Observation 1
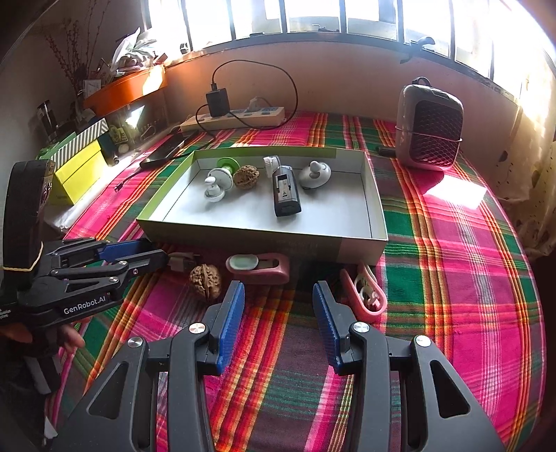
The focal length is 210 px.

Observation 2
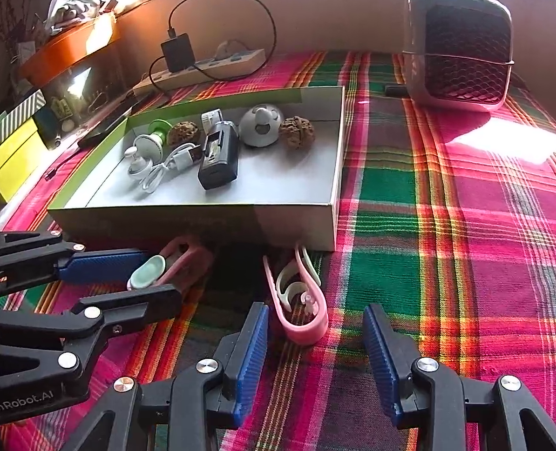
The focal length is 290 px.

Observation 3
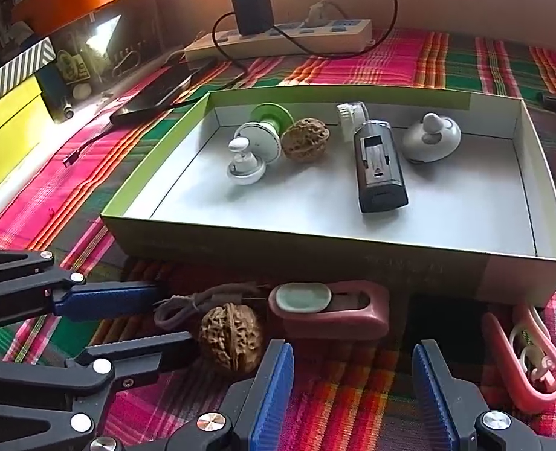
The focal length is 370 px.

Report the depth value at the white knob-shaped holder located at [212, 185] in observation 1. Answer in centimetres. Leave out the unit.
24.0

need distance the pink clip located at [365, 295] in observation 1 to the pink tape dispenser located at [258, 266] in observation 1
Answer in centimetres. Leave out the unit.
8.5

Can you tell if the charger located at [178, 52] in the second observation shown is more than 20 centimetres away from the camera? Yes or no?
Yes

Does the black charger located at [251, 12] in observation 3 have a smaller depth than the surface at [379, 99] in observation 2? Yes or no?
No

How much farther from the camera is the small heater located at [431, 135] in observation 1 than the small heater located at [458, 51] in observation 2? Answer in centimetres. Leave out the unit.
3.4

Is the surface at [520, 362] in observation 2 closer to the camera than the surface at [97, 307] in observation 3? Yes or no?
Yes

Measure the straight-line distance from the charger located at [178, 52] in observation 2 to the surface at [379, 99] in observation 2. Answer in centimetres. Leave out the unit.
36.3

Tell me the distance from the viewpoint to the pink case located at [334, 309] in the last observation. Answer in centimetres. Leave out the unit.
14.6

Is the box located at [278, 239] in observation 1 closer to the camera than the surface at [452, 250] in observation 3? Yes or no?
No

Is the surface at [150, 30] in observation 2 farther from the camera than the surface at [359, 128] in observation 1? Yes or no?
Yes

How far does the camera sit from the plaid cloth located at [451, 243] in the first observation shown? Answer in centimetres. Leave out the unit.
17.7

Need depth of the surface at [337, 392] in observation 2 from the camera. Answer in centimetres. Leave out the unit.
10.4

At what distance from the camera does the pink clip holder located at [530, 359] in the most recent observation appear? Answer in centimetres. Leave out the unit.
11.4

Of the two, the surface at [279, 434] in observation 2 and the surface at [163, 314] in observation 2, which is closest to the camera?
surface at [279, 434] in observation 2

